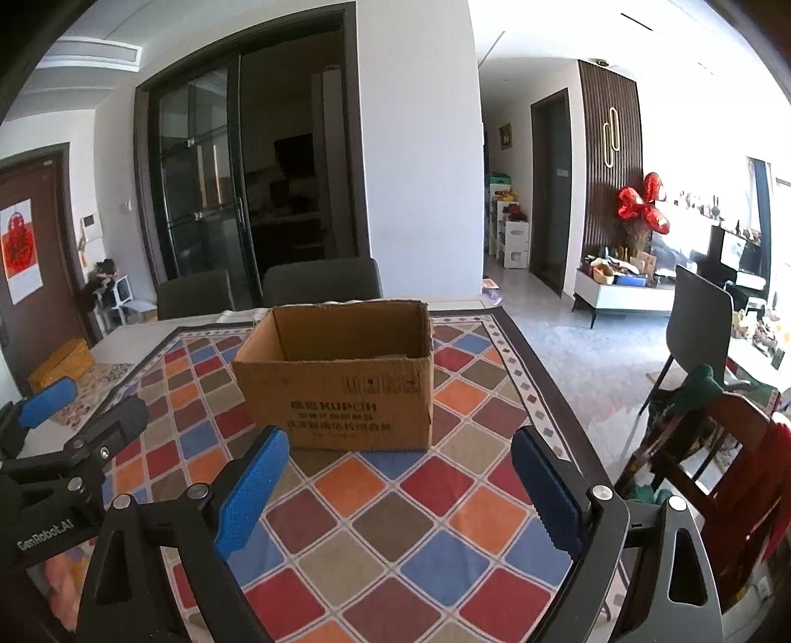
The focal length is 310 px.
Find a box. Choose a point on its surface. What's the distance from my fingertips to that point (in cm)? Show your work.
Where the fingertips would meet: at (402, 424), depth ≈ 12.9 cm
Box: at (344, 376), depth ≈ 30.8 cm
Ahead = object depth − fingertip depth = 30.8 − 12.9 = 17.9 cm
Right of the fingertips ≈ -5.8 cm
Down from the fingertips ≈ 0.0 cm
Straight-line distance = √(ahead² + right² + down²) = √(17.9² + (-5.8)² + 0.0²) = 18.8 cm
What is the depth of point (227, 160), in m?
1.340
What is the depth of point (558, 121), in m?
2.176
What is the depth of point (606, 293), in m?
1.925
